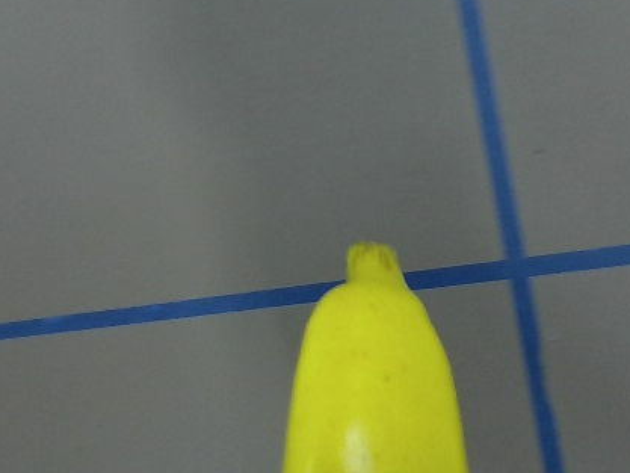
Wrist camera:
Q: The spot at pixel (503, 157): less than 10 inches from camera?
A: Nope.
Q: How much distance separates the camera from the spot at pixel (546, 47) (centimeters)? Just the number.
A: 34.4
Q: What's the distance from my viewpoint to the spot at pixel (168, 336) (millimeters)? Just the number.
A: 405
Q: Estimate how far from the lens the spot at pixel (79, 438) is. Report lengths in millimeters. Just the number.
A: 424
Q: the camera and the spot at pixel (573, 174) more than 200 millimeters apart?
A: Yep.
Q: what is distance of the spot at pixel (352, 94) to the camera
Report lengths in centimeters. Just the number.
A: 36.8
